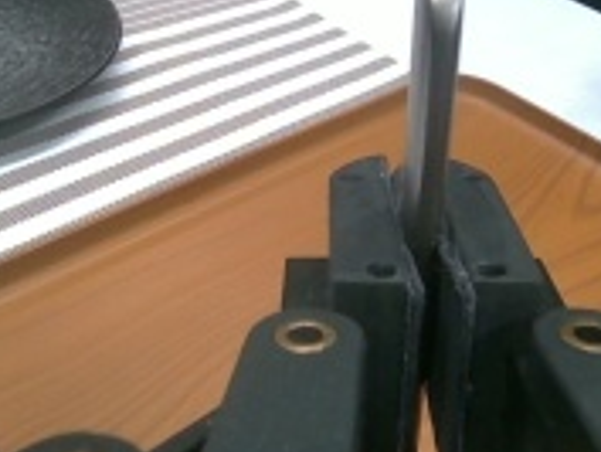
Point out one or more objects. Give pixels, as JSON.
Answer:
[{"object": "smooth metal fork", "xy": [432, 76]}]

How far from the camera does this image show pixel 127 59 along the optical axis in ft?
1.396

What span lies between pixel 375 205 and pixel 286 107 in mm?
324

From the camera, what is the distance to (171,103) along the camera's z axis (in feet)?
1.305

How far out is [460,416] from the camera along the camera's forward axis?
3.26 inches

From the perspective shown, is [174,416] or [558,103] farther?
[558,103]

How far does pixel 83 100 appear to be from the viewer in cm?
39.0

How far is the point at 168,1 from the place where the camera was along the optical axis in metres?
0.490

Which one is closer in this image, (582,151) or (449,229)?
(449,229)

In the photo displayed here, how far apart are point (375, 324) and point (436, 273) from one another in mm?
12

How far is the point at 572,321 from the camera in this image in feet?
0.237

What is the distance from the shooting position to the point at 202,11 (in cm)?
48.6

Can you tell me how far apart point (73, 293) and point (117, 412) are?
0.058 m

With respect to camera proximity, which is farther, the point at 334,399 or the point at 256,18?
the point at 256,18

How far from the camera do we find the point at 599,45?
0.539m

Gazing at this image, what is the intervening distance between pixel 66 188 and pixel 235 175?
7.6 cm

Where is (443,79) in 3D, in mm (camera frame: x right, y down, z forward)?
(15, -15, 76)

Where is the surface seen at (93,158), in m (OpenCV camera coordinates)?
(-0.098, -0.033, 0.354)
